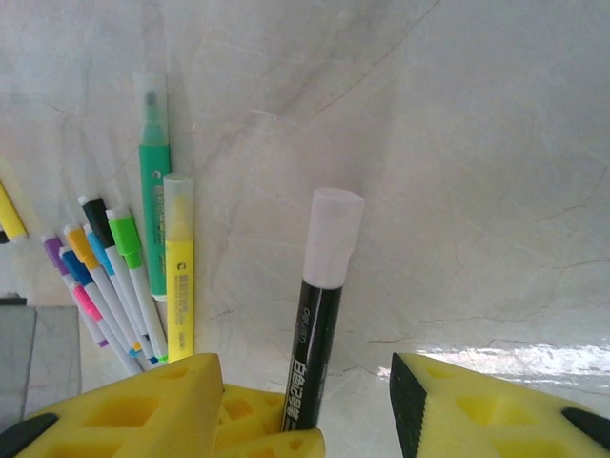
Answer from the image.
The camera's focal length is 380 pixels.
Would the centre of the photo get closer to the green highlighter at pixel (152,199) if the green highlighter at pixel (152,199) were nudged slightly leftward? no
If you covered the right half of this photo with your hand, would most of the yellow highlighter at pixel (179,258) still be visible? yes
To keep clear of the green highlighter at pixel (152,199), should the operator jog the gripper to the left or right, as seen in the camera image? right
